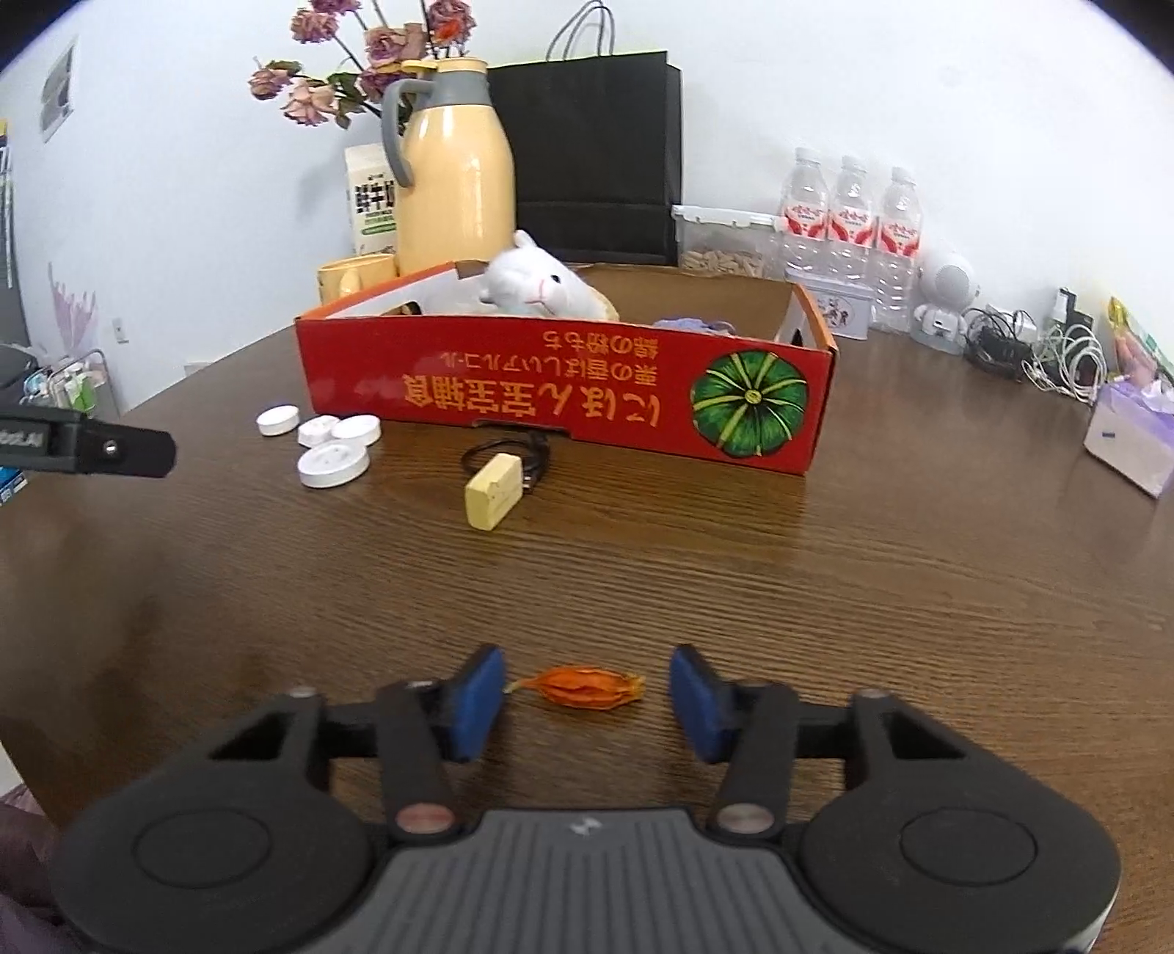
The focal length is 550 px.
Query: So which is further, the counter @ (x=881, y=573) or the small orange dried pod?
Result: The counter.
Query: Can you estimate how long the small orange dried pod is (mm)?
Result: 40 millimeters.
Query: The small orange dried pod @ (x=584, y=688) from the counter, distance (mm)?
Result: 140 millimeters.
